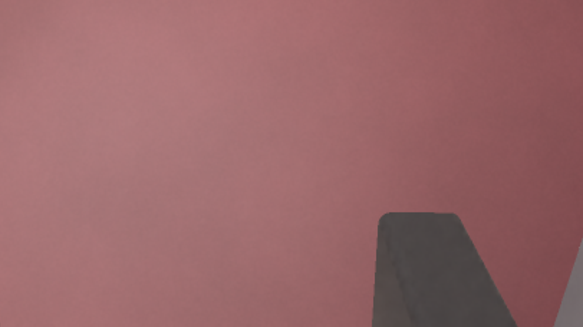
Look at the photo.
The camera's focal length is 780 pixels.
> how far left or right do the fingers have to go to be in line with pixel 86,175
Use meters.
0.033 to the left
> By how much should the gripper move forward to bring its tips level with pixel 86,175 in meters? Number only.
0.078
